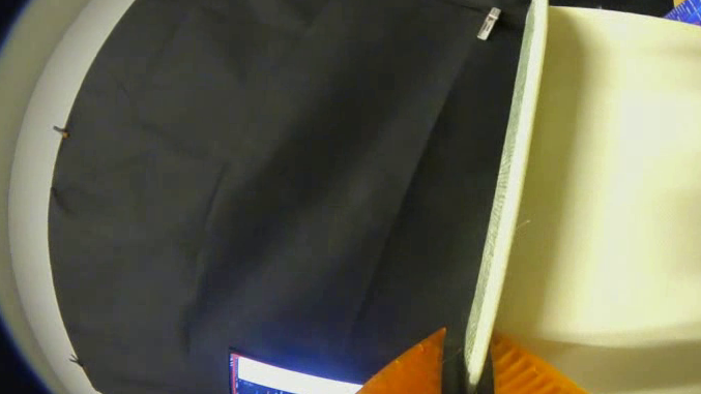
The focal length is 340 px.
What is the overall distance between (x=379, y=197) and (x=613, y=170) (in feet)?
2.010

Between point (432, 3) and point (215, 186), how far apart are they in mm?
713

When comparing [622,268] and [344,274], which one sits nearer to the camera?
[622,268]

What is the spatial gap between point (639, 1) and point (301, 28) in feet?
2.658

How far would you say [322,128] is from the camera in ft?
2.404

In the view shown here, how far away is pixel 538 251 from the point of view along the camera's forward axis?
129mm

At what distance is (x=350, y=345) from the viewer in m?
0.733

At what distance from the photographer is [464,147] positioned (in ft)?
2.309

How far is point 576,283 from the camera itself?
0.397 feet

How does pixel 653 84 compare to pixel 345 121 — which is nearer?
pixel 653 84

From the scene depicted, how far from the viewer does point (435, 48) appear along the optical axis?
70.3cm

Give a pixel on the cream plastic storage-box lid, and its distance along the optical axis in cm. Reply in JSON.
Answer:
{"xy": [678, 222], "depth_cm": 10.1}

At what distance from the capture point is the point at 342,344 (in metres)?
0.735

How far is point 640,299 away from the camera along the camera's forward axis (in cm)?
10.7

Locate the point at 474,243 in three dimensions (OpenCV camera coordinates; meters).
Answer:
(0.269, 0.120, 0.704)

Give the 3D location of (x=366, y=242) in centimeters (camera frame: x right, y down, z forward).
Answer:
(3.1, 11.1, 73.0)

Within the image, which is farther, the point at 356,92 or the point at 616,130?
the point at 356,92

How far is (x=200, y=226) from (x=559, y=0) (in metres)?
1.036
